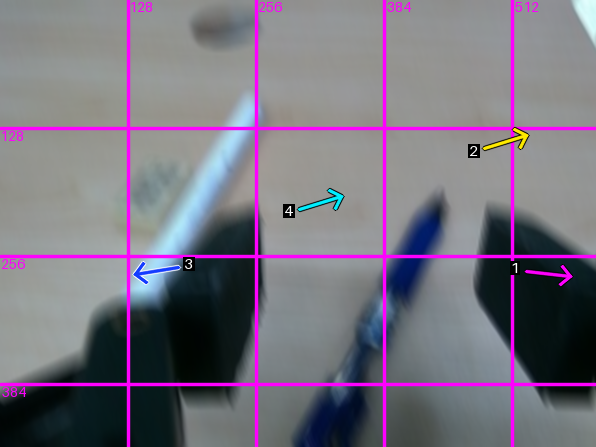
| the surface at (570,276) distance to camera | 2.6 inches |
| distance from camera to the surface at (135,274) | 6.6 inches |
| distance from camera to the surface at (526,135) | 7.8 inches |
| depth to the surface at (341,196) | 7.2 inches |
